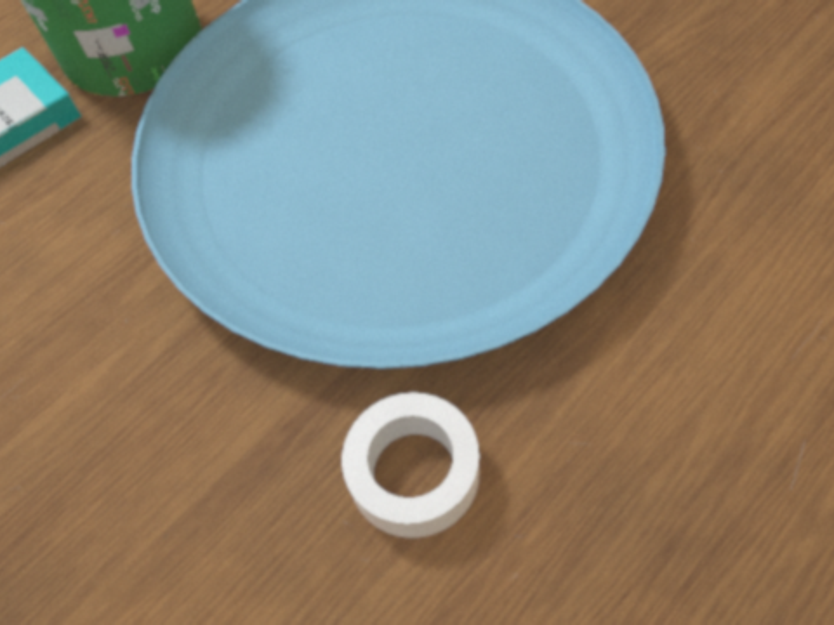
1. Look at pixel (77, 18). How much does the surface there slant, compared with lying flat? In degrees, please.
Roughly 90 deg.
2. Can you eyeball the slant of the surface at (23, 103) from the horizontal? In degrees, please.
Roughly 0 deg.
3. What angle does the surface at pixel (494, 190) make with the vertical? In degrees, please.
Roughly 90 deg.
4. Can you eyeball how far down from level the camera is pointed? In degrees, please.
Roughly 60 deg.
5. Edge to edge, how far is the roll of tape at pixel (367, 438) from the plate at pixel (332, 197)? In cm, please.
Roughly 1.1 centimeters.
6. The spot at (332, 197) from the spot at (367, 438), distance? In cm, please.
Roughly 12.6 centimeters.
